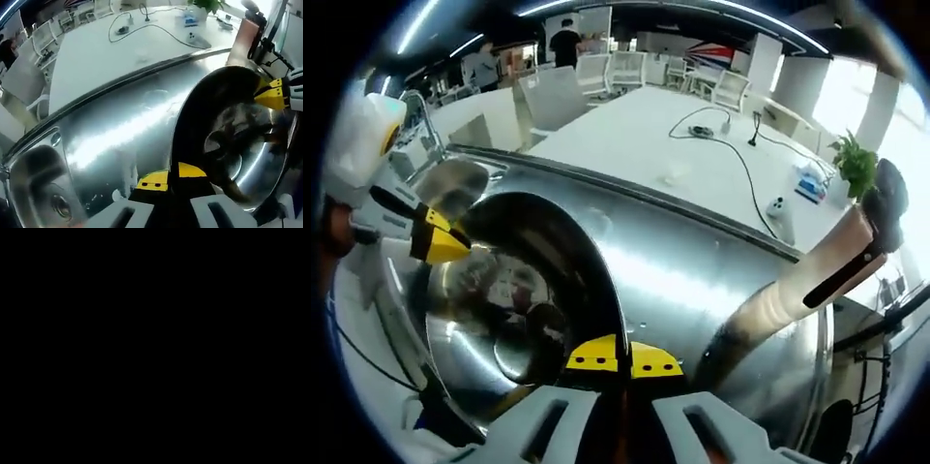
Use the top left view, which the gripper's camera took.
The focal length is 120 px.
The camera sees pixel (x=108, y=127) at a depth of 246 millimeters.
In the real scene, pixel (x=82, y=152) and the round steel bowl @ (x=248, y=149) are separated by 310 millimeters, point to point.
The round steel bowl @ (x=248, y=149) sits 149 millimeters from the camera.
